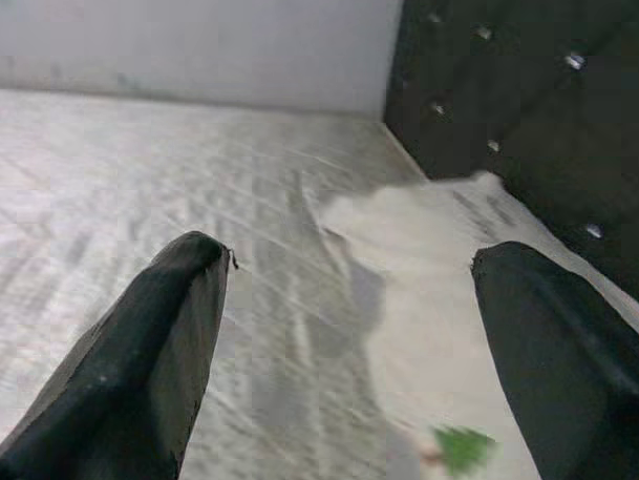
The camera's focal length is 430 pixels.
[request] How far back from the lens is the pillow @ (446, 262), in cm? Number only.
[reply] 50.2
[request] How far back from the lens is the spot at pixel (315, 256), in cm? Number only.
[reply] 73.9
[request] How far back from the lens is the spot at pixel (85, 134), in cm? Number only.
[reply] 105.4
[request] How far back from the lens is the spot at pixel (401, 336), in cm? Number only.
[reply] 44.7
